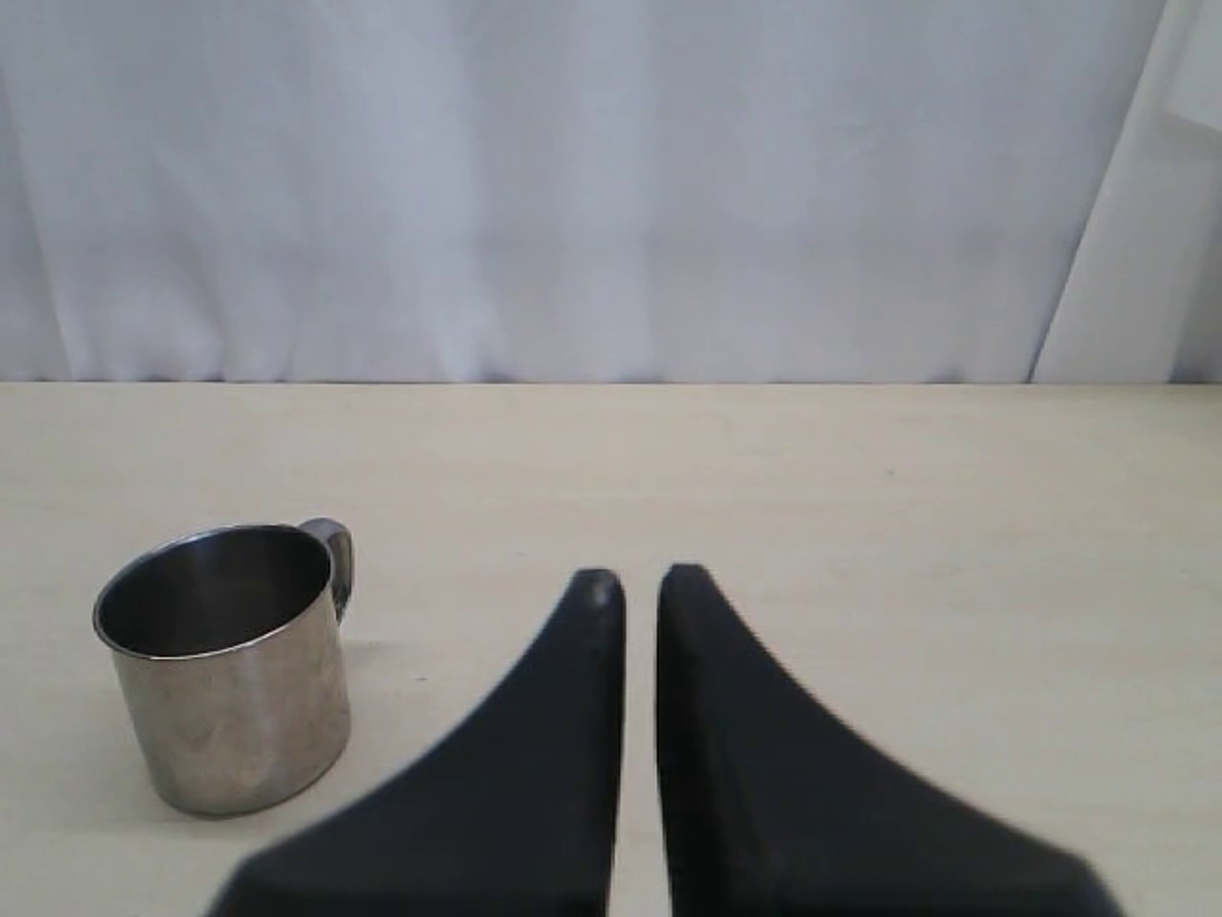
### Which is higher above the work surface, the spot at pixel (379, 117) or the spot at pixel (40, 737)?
It's the spot at pixel (379, 117).

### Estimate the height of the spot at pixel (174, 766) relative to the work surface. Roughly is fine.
Its height is 26 millimeters.

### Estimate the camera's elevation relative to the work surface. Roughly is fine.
The camera is at 296 millimeters.

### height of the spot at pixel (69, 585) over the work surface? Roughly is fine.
It's 0 millimeters up.

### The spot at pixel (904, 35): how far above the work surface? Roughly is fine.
Its height is 250 millimeters.

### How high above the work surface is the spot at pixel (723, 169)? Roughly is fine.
It's 165 millimeters up.

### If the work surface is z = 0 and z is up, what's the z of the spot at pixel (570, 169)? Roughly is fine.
It's 165 millimeters up.

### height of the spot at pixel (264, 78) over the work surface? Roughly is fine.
It's 221 millimeters up.

